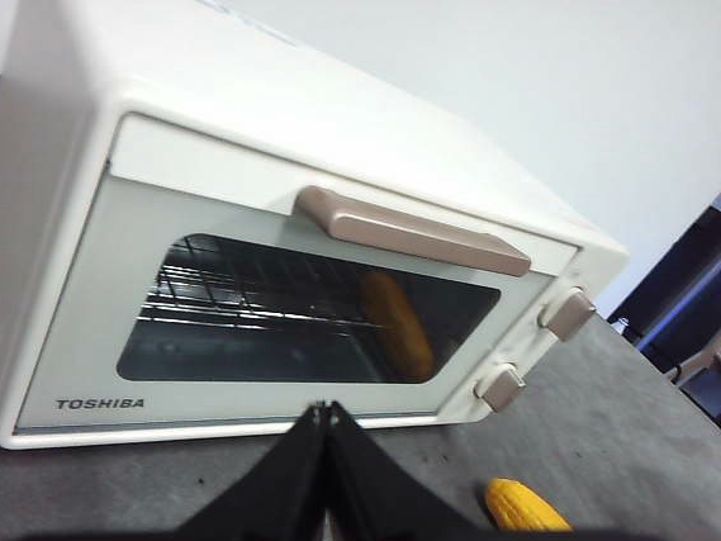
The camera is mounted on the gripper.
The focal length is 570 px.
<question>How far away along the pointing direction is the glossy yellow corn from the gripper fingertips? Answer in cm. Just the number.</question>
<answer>24.0</answer>
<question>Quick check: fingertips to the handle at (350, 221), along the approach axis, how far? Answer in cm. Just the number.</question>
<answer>11.8</answer>
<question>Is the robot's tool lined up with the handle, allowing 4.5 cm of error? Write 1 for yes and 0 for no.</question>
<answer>1</answer>
